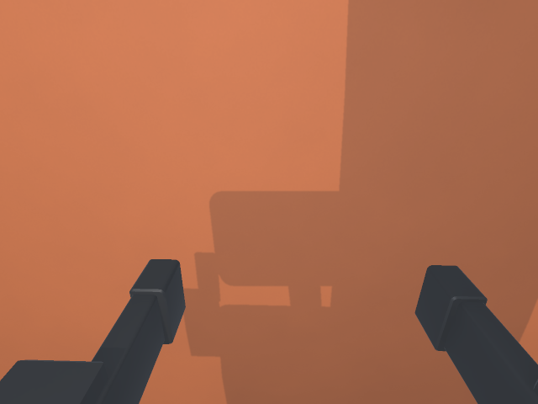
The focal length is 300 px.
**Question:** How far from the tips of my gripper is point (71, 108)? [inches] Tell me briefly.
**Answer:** I'd put it at 4.4 inches.

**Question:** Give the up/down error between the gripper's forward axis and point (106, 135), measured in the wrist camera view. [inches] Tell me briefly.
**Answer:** 1.6 inches up.

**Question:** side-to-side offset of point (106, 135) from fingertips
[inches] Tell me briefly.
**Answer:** My estimate is 3.1 inches to the left.

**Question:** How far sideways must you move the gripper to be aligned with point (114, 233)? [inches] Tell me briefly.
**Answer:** Roughly 3.3 inches to the left for point (114, 233).

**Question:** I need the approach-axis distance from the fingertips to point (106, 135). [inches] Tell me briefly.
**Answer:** Estimated 1.6 inches.

